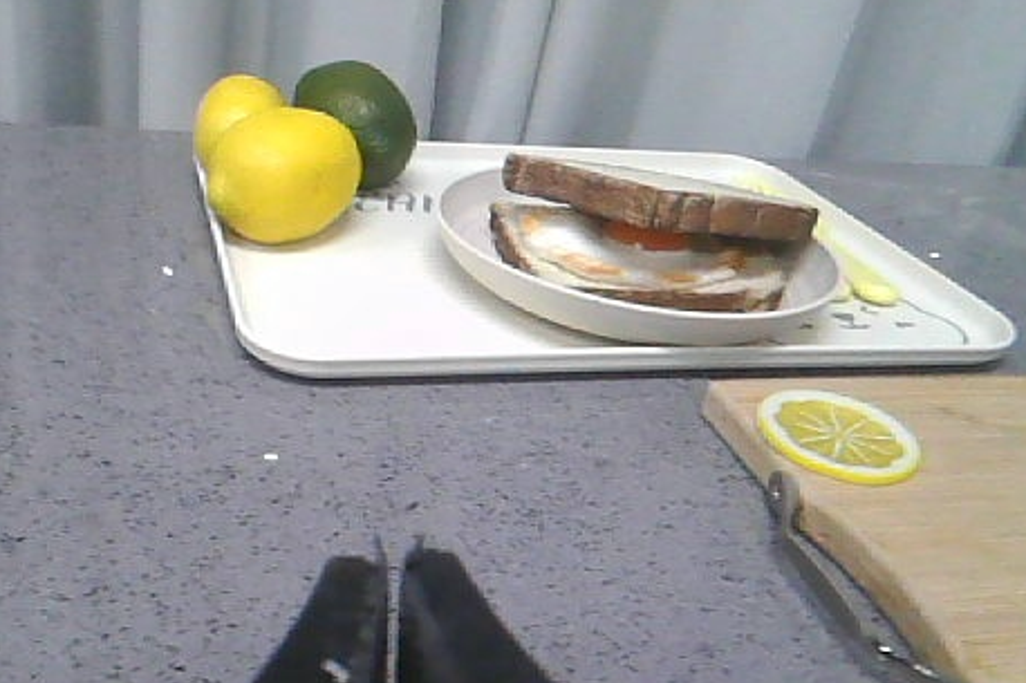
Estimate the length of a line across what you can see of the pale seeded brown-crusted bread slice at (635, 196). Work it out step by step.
True size ≈ 15.0 cm
Endpoints: (502, 173), (813, 228)
Size in the image = √((813 - 502)² + (228 - 173)²) = 316 px
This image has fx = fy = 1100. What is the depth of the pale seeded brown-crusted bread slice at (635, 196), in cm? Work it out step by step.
Distance from the camera = focal length × true size / size in the image = 1100 × 15.0 / 316 = 52.2 cm
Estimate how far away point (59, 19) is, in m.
0.670
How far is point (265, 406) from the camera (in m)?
0.416
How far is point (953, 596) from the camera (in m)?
0.339
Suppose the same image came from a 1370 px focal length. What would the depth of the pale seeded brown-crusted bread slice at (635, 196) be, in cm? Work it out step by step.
Distance from the camera = focal length × true size / size in the image = 1370 × 15.0 / 316 = 65.0 cm
